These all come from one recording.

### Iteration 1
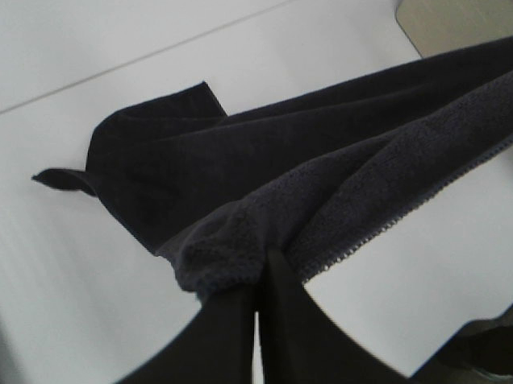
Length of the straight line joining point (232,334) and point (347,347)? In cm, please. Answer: 2.1
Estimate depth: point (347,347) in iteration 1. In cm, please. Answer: 7.1

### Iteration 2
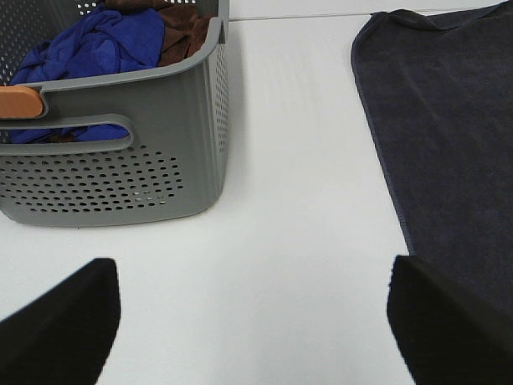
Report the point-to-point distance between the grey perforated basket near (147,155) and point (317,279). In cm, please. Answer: 19.3
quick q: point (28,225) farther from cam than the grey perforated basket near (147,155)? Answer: yes
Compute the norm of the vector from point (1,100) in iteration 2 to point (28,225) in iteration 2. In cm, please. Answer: 20.0
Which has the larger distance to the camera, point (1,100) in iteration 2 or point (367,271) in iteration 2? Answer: point (367,271) in iteration 2
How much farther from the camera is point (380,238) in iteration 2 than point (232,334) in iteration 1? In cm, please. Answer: 34.3
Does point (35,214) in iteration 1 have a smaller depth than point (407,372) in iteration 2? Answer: no
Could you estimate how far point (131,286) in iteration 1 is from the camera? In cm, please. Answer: 47.1
